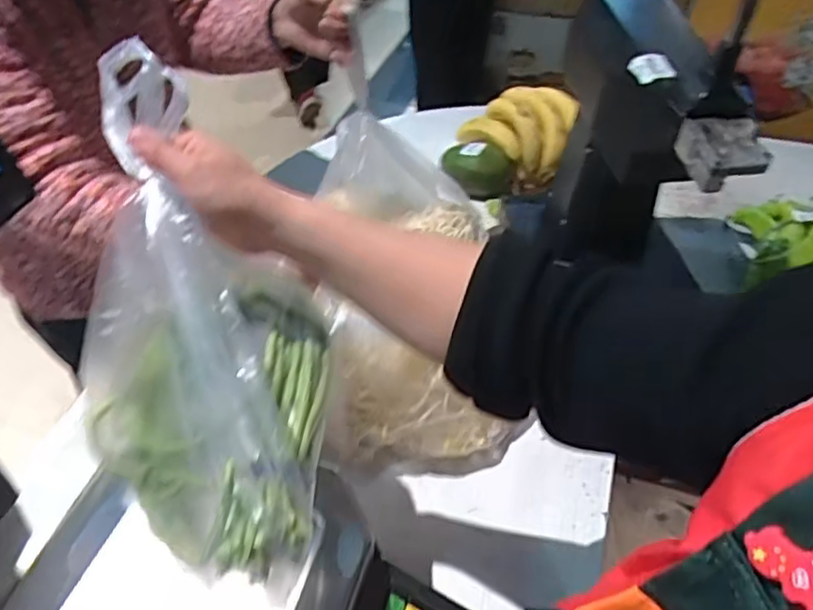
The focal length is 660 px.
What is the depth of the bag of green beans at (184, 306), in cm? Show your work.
Edge pixels: (130, 38), (266, 578)
Physical size: about 39.4 cm
Size in pixels = sqrt((266 - 130)^2 + (578 - 38)^2) = 557 px
Depth = focal length * physical size / size in pixels = 660 * 39.4 / 557 = 46.7 cm
